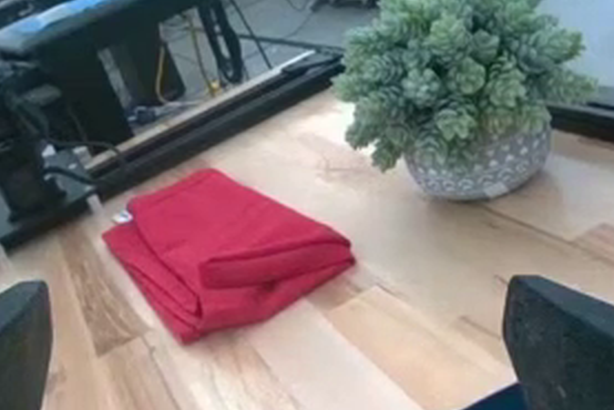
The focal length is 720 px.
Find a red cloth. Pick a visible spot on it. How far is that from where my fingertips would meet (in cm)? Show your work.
Where the fingertips would meet: pixel (279, 303), depth ≈ 10.9 cm
Red cloth: pixel (256, 251), depth ≈ 46.8 cm
Ahead = object depth - fingertip depth = 46.8 - 10.9 = 35.9 cm
Right of the fingertips ≈ 1.9 cm
Down from the fingertips ≈ 2.8 cm
Straight-line distance = sqrt(ahead^2 + right^2 + down^2) = sqrt(35.9^2 + 1.9^2 + 2.8^2) = 36.1 cm
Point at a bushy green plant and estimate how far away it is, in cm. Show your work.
Position in the image: (453, 78)
Edge pixels: (343, 97), (566, 29)
Size in the image = sqrt((566 - 343)^2 + (97 - 29)^2) = 233 px
Physical size ≈ 13.2 cm
Distance = focal length * physical size / size in the image = 720 * 13.2 / 233 = 40.8 cm
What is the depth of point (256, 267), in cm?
46.1
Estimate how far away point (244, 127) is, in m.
0.804
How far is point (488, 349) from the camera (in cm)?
34.9
